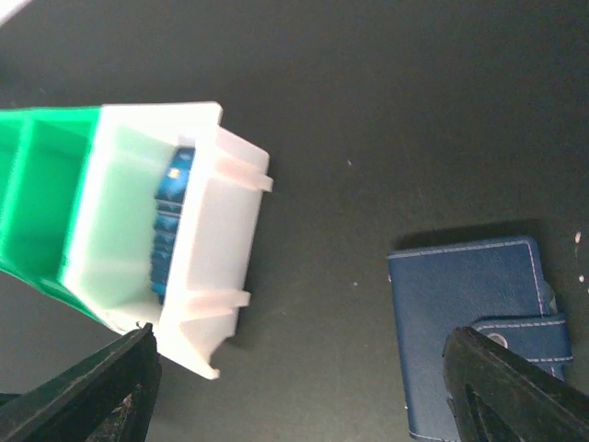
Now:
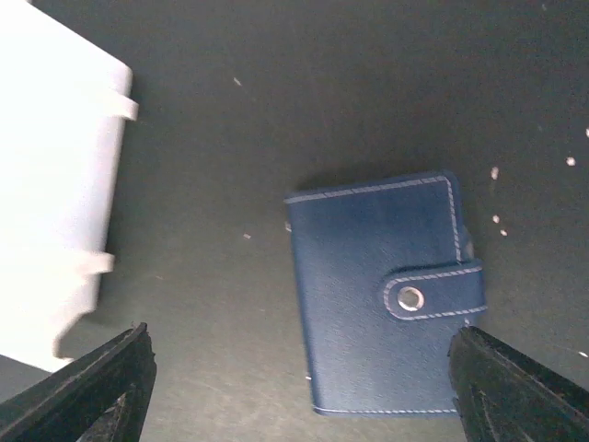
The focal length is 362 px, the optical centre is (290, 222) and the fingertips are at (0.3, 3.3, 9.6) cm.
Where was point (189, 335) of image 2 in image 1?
[306, 362]
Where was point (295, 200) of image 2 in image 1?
[396, 256]
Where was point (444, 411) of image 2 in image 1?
out of view
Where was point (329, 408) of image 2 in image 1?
[424, 435]
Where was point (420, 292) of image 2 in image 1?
[504, 338]
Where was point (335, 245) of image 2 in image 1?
[429, 294]
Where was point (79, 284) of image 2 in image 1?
[225, 315]
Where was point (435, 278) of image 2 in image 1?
[519, 327]
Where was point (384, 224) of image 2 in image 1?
[472, 278]
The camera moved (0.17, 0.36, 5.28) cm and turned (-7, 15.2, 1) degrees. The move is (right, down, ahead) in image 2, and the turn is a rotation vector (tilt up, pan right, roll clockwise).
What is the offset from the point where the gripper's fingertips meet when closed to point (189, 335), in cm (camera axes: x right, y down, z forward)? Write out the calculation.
Same point in image 1: (306, 362)
Lens distortion: small
Without the rotation = (306, 362) rotated by (7, -15.2, -1) degrees = (212, 316)
Parallax in x = 212 - 189 = 23 px
Pixels from centre = 212 - 290 = -78 px
Depth = (focal length * move right - pixels from centre * move ahead) / parallax = (362 * 0.17 - (-78) * 5.28) / 23 = (61.54 - (-411.84)) / 23 = 473.38 / 23 = 20.6 cm
Right of the camera = (x - centre x) * depth / focal length = (189 - 290) * 20.6 / 362 = -5.7 cm
Down from the camera = (y - centre y) * depth / focal length = (335 - 222) * 20.6 / 362 = 6.4 cm
From the fingertips = (right, down, depth) - fingertips = (-5.7, 6.4, 20.6) - (0.3, 3.3, 9.6) = (-6.0, 3.1, 11.0) cm
Between the fingers? no
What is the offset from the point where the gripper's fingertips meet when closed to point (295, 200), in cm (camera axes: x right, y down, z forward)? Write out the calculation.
Same point in image 1: (396, 256)
Lens distortion: small, but the shift is too small to rely on once the turn is undone
Estimated depth: about 17.2 cm
Right of the camera = (x - centre x) * depth / focal length = (295 - 290) * 17.2 / 362 = 0.2 cm
Down from the camera = (y - centre y) * depth / focal length = (200 - 222) * 17.2 / 362 = -1.0 cm
From the fingertips = (right, down, depth) - fingertips = (0.2, -1.0, 17.2) - (0.3, 3.3, 9.6) = (-0.1, -4.3, 7.6) cm
Between the fingers? no
